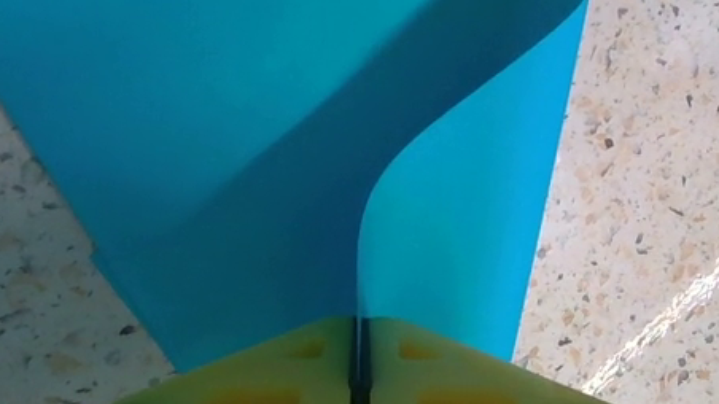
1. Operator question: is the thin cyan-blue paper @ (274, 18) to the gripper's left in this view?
yes
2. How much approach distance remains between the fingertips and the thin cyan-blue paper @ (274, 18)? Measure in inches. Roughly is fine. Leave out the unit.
1
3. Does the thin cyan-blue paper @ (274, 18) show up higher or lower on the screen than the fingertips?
higher
